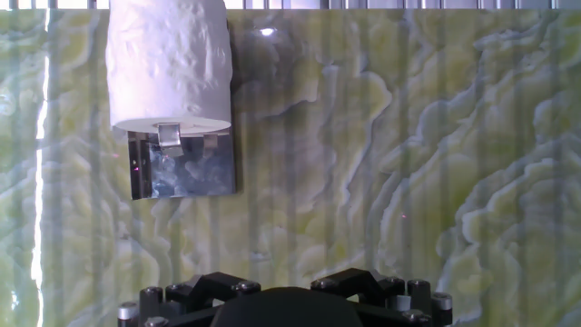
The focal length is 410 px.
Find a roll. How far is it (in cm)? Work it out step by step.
Location: (168, 53)
Edges: (107, 67), (231, 67)
Span in pixels = 231 - 107 = 124 px
True span ≈ 9.7 cm
Depth = focal length * true span / span in pixels = 410 * 9.7 / 124 = 32.1 cm
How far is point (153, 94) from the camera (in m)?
0.305
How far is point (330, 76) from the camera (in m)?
0.423
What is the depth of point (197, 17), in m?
0.317
